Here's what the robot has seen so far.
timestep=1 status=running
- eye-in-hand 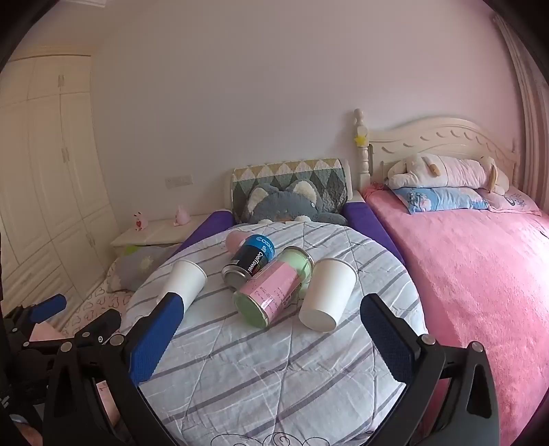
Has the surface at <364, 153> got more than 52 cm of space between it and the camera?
Yes.

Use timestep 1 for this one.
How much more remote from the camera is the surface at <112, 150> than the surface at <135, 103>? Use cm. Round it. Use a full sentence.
The distance from the camera to the surface at <112, 150> exceeds that to the surface at <135, 103> by 21 cm.

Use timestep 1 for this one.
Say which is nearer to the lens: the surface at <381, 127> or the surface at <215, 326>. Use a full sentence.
When the surface at <381, 127> and the surface at <215, 326> are compared by distance to the camera, the closer is the surface at <215, 326>.

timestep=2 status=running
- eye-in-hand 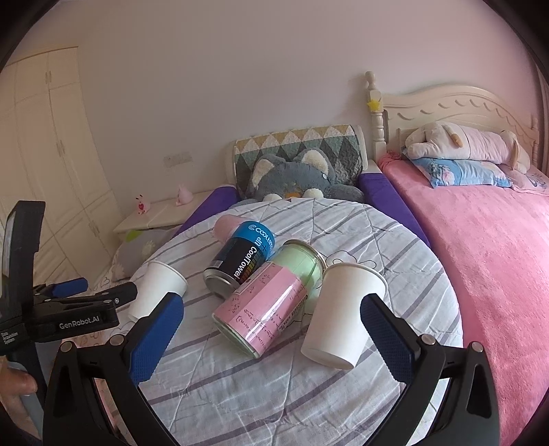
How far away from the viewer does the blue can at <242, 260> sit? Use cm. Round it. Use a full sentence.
The camera depth at the blue can at <242, 260> is 27 cm.

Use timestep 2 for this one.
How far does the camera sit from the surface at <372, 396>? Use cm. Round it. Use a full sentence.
The surface at <372, 396> lies at roughly 13 cm from the camera.

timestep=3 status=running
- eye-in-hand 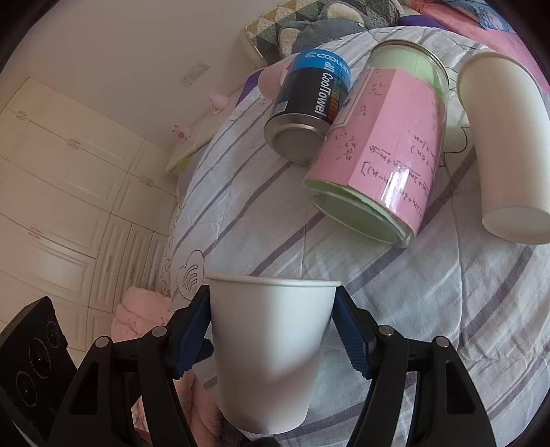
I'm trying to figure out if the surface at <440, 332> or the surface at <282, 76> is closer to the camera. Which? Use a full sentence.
In the depth comparison of the surface at <440, 332> and the surface at <282, 76>, the closer one is the surface at <440, 332>.

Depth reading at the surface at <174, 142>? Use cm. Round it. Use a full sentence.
The depth of the surface at <174, 142> is 165 cm.

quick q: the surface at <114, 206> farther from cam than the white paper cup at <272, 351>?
Yes.

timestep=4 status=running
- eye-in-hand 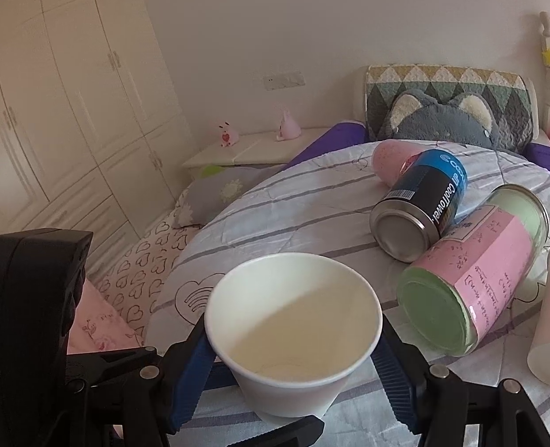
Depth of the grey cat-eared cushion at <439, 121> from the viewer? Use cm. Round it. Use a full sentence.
The range from the camera to the grey cat-eared cushion at <439, 121> is 72 cm.

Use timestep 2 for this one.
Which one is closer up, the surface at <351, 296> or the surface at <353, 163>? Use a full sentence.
Between the surface at <353, 163> and the surface at <351, 296>, the nearer to the camera turns out to be the surface at <351, 296>.

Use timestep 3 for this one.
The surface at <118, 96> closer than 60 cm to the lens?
No.

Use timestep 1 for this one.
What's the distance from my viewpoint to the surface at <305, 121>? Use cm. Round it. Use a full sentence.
The surface at <305, 121> appears at a camera distance of 115 cm.

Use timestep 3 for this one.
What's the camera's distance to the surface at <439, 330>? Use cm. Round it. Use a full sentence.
The distance from the camera to the surface at <439, 330> is 8 cm.

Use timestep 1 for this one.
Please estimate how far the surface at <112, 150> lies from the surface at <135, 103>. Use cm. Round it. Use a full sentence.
The surface at <112, 150> and the surface at <135, 103> are 49 cm apart.

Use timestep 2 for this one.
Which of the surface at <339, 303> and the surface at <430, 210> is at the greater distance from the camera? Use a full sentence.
Between the surface at <430, 210> and the surface at <339, 303>, the one that lies farther from the camera is the surface at <430, 210>.

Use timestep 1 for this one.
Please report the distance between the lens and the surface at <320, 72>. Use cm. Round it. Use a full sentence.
In camera coordinates, the surface at <320, 72> has a depth of 98 cm.

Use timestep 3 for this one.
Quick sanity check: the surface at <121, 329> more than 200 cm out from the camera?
No.

